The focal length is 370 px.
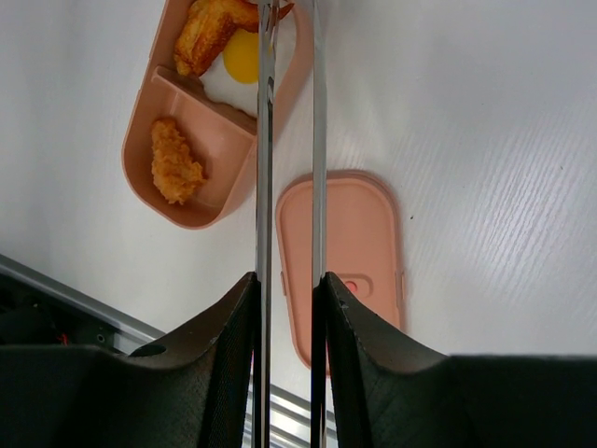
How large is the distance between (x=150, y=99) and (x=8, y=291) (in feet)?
1.09

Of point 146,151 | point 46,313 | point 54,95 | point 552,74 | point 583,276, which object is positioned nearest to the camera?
point 552,74

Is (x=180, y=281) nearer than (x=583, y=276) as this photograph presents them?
No

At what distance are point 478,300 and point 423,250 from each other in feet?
0.19

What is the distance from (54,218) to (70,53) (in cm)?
17.4

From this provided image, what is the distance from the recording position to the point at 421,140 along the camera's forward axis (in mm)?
259

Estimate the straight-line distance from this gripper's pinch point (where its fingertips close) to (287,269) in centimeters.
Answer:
16.7

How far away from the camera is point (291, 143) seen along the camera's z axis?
28.9cm

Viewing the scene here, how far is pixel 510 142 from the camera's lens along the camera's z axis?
242 mm

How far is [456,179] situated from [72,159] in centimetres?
35.9

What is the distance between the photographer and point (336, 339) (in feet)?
0.33

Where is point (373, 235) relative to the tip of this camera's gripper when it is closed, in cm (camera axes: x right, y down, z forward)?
(6.2, -1.4, 13.3)

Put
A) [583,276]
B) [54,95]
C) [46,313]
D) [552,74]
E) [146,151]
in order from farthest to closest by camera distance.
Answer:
1. [46,313]
2. [54,95]
3. [146,151]
4. [583,276]
5. [552,74]

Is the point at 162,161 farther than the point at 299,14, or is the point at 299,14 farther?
the point at 162,161

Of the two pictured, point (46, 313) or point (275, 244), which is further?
point (46, 313)

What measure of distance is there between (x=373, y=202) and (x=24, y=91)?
1.177 ft

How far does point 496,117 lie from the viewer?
24.0 centimetres

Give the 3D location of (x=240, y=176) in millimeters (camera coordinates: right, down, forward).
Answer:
(-45, -39, 285)

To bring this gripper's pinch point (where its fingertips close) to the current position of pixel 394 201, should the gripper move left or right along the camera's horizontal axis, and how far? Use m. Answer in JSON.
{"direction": "right", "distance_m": 0.076}

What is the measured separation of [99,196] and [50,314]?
0.17m

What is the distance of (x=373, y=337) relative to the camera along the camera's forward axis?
0.273 ft

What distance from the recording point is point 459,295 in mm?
283

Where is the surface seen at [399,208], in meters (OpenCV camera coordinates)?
(0.077, -0.014, 0.277)

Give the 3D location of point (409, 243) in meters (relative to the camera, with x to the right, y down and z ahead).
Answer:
(0.086, 0.012, 0.283)

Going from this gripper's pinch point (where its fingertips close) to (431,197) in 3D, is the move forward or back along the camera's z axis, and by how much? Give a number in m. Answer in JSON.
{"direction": "forward", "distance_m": 0.119}

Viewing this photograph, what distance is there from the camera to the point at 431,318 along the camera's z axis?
29.5 centimetres

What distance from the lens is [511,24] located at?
22.3 cm
